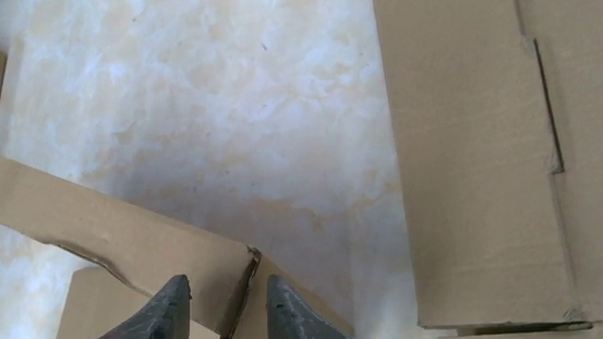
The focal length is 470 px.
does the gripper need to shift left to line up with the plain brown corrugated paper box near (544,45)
no

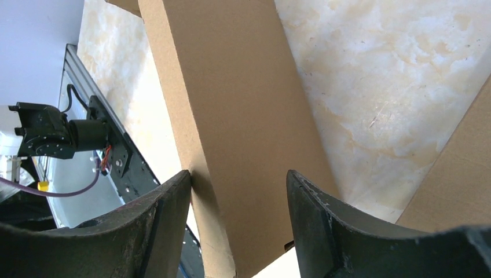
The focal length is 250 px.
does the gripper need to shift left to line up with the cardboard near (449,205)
no

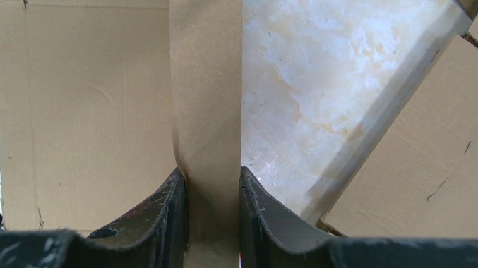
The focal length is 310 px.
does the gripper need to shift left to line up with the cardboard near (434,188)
no

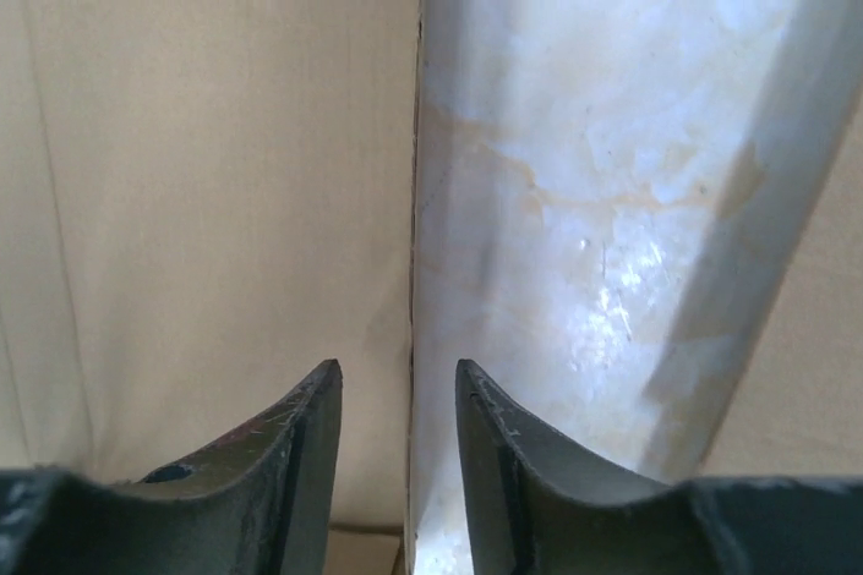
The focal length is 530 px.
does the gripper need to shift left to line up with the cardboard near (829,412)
no

